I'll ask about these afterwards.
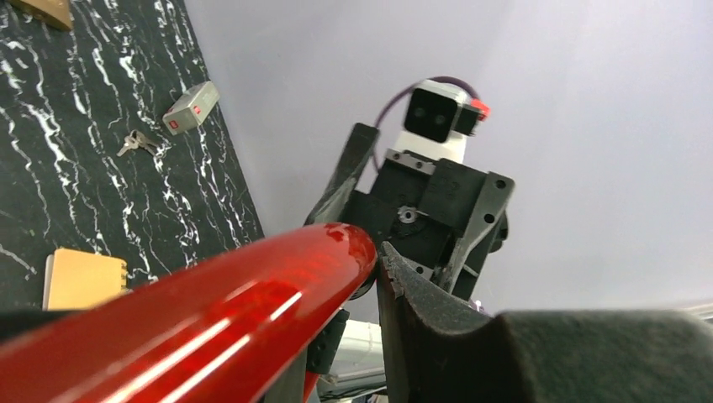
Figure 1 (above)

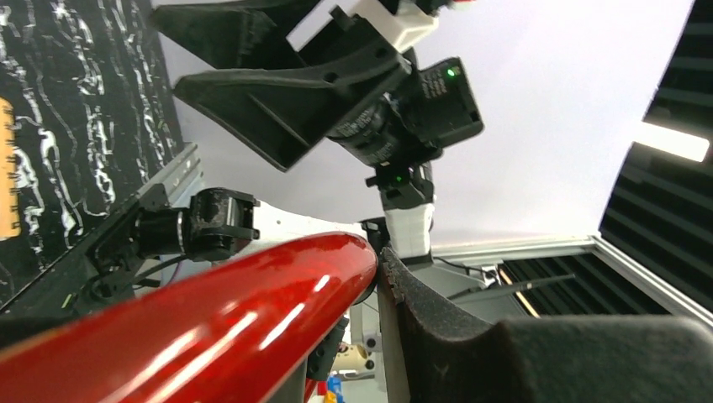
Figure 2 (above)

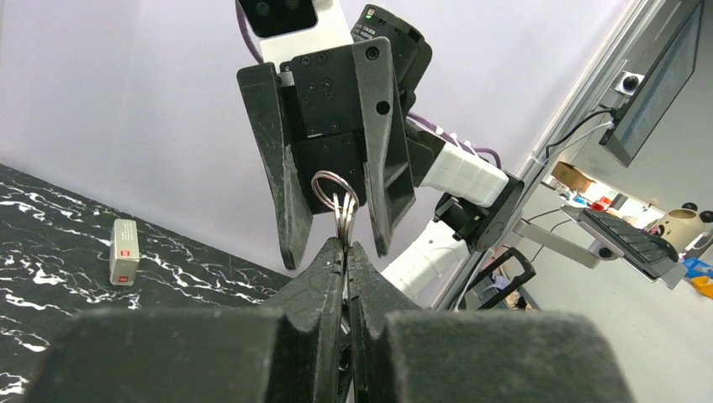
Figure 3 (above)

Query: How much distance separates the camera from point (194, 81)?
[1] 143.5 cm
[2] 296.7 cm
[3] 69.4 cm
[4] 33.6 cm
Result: [3]
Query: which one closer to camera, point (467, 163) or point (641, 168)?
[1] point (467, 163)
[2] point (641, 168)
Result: [1]
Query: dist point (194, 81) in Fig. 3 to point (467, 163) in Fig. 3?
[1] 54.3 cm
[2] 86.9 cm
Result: [1]
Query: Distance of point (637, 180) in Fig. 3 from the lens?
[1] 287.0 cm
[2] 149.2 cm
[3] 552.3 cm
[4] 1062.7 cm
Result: [1]
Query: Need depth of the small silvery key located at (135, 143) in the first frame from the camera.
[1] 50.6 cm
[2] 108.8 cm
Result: [1]
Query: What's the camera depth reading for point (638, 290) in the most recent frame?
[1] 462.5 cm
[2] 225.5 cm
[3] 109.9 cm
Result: [2]
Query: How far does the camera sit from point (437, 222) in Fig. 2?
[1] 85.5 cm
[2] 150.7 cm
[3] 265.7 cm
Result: [1]
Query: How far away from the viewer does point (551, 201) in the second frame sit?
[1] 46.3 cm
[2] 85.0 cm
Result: [2]
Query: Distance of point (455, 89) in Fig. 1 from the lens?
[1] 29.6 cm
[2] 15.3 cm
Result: [1]
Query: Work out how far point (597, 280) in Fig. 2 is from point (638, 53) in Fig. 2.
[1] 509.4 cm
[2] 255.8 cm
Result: [2]
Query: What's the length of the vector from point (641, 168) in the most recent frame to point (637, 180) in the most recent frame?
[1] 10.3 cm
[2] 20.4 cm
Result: [1]
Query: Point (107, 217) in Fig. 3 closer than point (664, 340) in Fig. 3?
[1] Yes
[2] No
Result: [1]
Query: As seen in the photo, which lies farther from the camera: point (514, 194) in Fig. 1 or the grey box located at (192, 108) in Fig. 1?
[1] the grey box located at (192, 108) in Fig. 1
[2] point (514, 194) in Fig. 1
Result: [2]
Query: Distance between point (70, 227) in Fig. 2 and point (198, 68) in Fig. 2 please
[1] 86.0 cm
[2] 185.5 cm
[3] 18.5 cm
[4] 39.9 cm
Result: [4]
